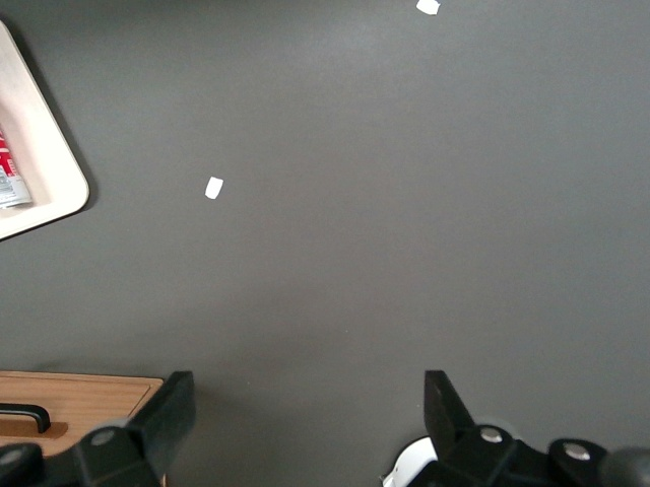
The bottle at <8, 176> or the surface at <471, 367>, which one's closer?
The bottle at <8, 176>.
Which sits closer to the camera, the surface at <132, 44> or the surface at <360, 362>, in this frame?
The surface at <132, 44>.
Is it the surface at <561, 88> or the surface at <516, 379> that's farther from the camera?
The surface at <516, 379>.
How far off is the bottle at <8, 176> from the surface at <471, 367>? Roughly is fine. Say it as you would aloud.
Seventy-three centimetres.
What's the depth of the surface at <505, 226> in this frame? Roughly is fine. Say it as you would aloud.
Fifty-eight centimetres.
Tell me how far into the scene the surface at <264, 320> sits, measured from the camera. Roughly is fine. Say it as you would aloud.
Sixty centimetres.
